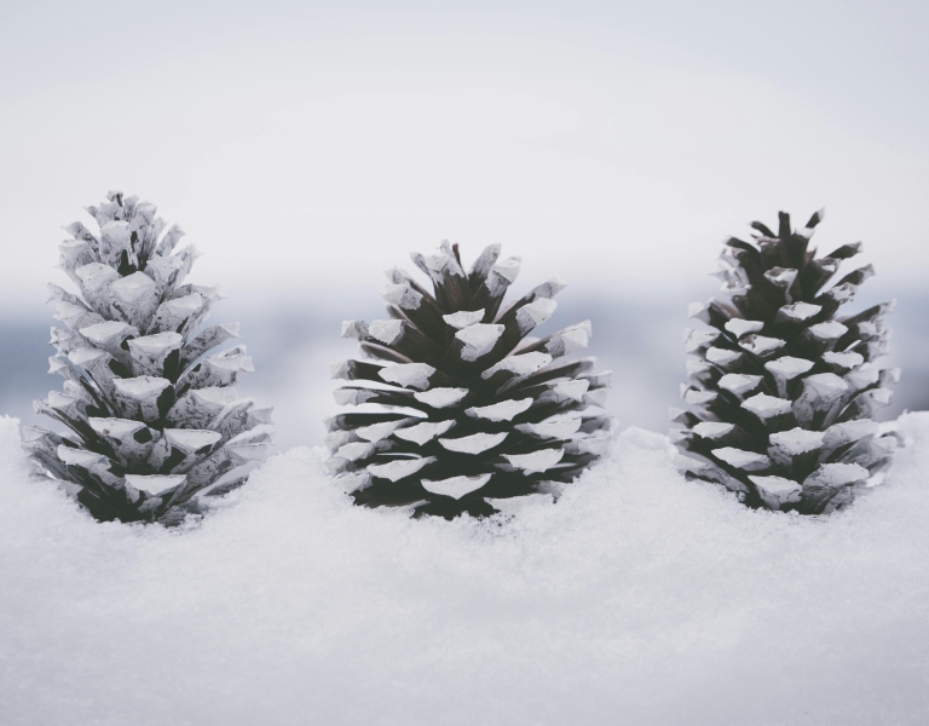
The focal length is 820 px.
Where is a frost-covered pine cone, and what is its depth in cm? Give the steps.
Pixel: (142, 375)
Edges: (117, 191), (163, 523)
Size in the image = √((163 - 117)² + (523 - 191)²) = 335 px
Physical size ≈ 8.0 cm
Distance = focal length × physical size / size in the image = 820 × 8.0 / 335 = 19.6 cm
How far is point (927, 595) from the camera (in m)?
0.171
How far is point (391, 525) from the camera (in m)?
0.189
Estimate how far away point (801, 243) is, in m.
0.206
